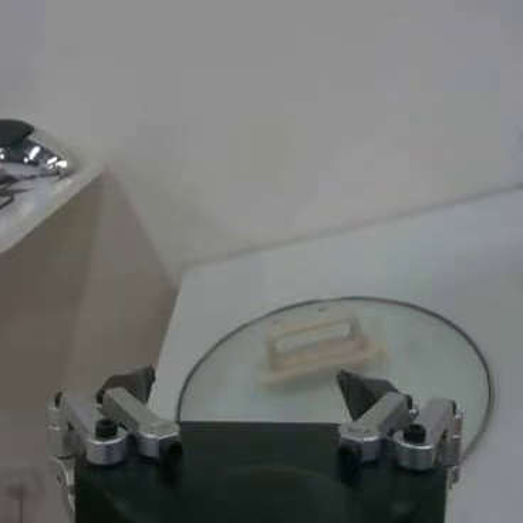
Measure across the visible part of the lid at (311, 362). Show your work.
Actual size ≈ 27.8 cm
Opposite edges: (209, 351), (490, 382)
Size in the image = sqrt((490 - 209)^2 + (382 - 351)^2) = 283 px
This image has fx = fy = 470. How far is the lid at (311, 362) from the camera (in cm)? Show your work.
Depth = focal length * actual size / size in the image = 470 * 27.8 / 283 = 46.2 cm
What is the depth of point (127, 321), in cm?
83.3
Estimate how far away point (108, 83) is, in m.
0.666
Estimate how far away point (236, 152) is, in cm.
69.9
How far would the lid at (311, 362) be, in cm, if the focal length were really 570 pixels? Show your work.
Depth = focal length * actual size / size in the image = 570 * 27.8 / 283 = 56.0 cm
